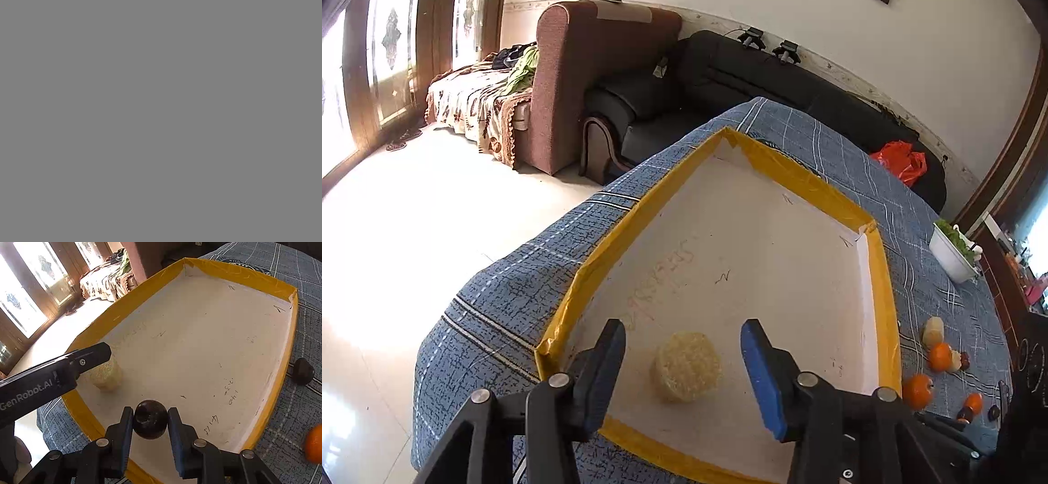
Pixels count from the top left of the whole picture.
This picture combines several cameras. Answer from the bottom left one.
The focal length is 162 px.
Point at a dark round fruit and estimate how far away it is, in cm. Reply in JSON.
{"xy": [150, 419], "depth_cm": 11.3}
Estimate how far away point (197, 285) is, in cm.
25.8
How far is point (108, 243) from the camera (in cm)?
241.8
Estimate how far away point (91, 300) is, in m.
2.352
